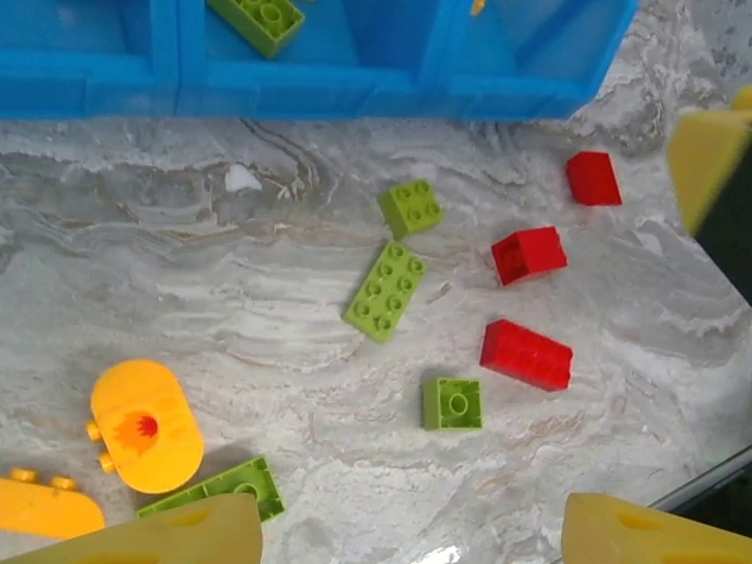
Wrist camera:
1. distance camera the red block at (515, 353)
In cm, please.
37.1 centimeters
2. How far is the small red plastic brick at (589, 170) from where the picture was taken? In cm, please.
44.8 centimeters
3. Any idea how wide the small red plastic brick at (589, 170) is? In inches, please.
1.4 inches
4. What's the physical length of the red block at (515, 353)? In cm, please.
6.6 centimeters
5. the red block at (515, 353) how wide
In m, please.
0.035 meters
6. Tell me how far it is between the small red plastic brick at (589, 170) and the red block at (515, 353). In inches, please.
7.1 inches
